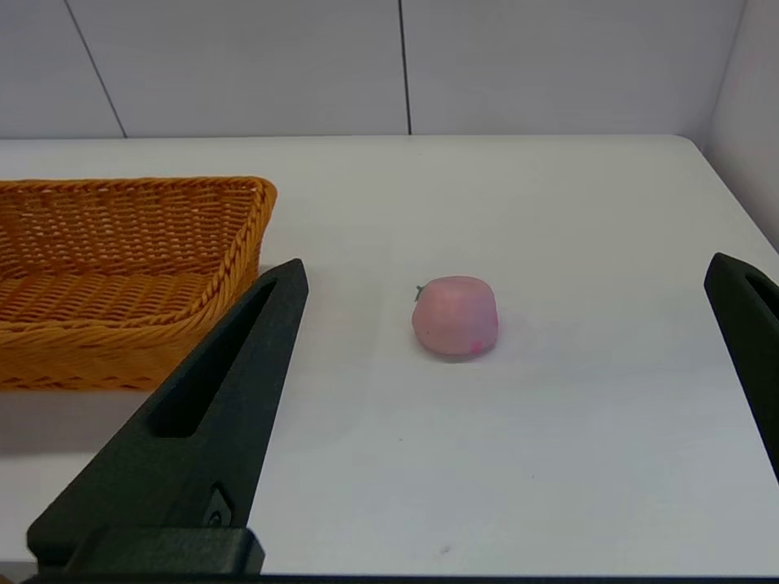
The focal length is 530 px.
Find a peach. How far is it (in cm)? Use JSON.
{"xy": [454, 313], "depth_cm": 38.2}
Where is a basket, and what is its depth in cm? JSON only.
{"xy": [96, 270], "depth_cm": 48.4}
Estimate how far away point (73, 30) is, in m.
0.613
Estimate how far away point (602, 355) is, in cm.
39.5
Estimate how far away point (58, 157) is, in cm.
67.6
